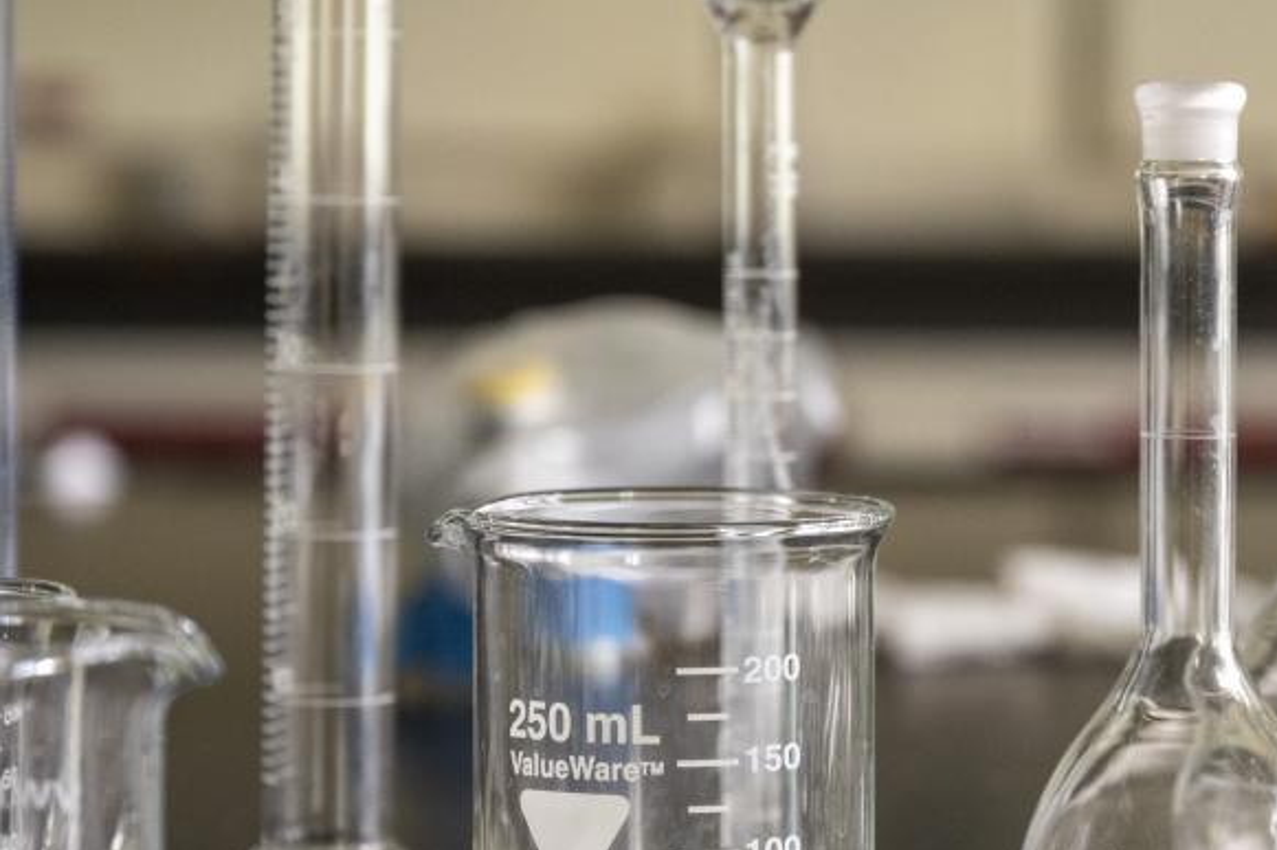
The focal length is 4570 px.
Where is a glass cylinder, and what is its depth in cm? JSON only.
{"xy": [328, 365], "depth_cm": 87.2}
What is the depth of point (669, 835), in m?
0.78
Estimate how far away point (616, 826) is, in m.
0.77
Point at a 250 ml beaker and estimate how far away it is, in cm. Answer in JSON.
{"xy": [671, 765], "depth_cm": 77.4}
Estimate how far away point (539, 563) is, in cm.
78.4
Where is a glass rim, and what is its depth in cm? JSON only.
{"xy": [678, 528], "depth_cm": 79.4}
